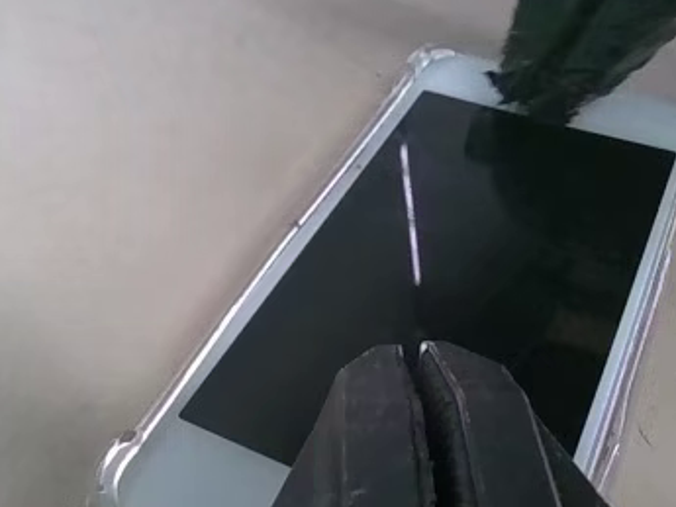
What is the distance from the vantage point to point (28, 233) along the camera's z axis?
0.470ft

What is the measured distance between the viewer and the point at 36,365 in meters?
0.124

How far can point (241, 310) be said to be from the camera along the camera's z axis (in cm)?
12.8

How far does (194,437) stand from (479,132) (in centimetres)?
8.4

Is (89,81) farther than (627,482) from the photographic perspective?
Yes

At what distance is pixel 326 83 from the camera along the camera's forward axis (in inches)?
7.06

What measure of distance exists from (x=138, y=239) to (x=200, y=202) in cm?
1.5

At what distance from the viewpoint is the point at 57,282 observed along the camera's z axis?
13.6 centimetres

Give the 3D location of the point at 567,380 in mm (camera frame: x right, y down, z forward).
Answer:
(36, 20, 120)

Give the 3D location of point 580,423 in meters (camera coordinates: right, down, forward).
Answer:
(0.037, 0.026, 0.116)

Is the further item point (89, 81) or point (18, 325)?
point (89, 81)

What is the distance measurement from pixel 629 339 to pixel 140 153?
3.97 inches

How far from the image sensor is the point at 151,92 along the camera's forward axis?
174mm

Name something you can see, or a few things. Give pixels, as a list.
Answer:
- clear plastic phone case (110, 496)
- white smartphone (443, 278)

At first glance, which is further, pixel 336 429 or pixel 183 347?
pixel 183 347

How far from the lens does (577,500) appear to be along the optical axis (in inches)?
2.48

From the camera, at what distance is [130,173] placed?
157 mm

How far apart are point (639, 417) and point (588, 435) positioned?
1.2 centimetres
